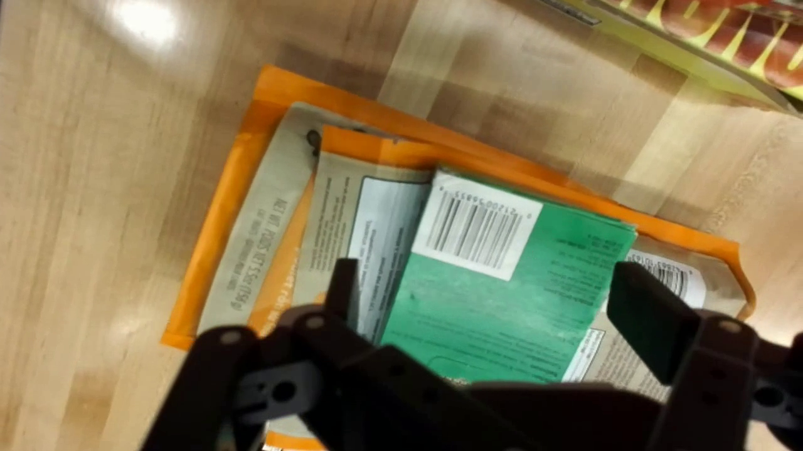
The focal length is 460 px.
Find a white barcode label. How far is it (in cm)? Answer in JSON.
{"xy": [478, 220], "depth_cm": 18.7}
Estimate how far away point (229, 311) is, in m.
0.21
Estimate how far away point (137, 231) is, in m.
0.25
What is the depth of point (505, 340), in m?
0.20
